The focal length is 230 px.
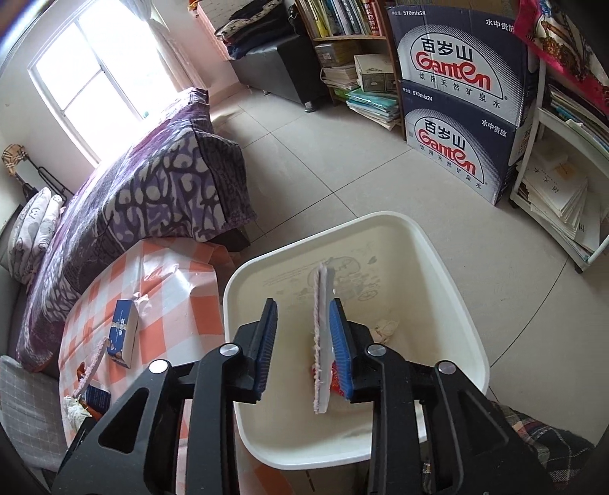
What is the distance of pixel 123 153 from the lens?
2.195ft

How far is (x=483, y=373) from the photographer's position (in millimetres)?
124

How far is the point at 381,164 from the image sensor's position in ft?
2.166

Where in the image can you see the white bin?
(449, 289)

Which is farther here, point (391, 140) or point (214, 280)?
point (391, 140)

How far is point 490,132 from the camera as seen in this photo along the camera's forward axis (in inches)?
13.36

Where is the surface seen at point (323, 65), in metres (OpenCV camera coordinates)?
(0.080, -0.786, 0.781)

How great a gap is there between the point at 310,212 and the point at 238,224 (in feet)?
0.735

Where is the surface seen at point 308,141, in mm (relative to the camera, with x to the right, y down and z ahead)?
(13, -421, 859)

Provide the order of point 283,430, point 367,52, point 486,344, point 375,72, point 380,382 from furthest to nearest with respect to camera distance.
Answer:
1. point 367,52
2. point 375,72
3. point 486,344
4. point 283,430
5. point 380,382

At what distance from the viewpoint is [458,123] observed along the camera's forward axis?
413 mm

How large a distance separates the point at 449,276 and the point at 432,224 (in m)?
0.373

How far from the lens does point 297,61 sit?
2.530ft

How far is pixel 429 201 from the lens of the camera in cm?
53.5

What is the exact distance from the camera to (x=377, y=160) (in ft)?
2.216

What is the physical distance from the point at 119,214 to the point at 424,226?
70.0 cm

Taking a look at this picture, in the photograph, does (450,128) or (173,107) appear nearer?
(450,128)

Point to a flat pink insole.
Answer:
(322, 335)

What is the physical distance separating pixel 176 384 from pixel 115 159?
1066mm
